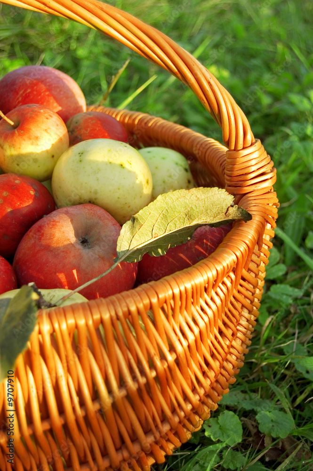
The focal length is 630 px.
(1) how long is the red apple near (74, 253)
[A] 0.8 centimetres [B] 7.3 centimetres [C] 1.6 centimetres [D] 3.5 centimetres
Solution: [B] 7.3 centimetres
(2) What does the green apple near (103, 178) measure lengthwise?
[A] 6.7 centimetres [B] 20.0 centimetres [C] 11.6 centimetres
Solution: [A] 6.7 centimetres
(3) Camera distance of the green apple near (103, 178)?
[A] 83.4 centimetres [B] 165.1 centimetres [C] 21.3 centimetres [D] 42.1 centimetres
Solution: [D] 42.1 centimetres
